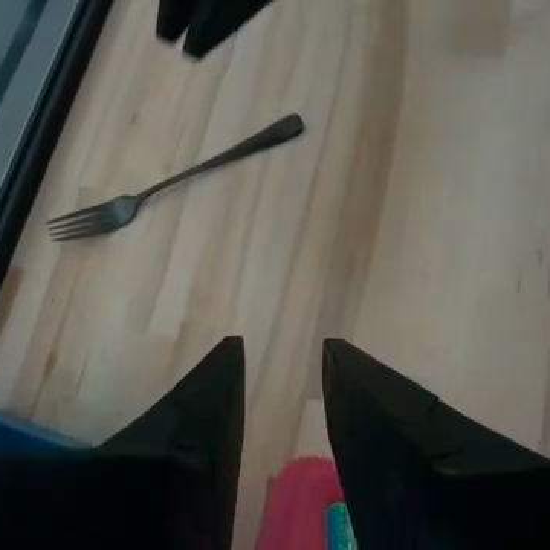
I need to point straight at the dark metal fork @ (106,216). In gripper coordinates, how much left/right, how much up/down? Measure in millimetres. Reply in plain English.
It's 123 millimeters to the left and 29 millimeters down.
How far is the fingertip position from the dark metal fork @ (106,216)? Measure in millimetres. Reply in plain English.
306 millimeters.
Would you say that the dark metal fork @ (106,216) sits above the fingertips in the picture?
Yes.
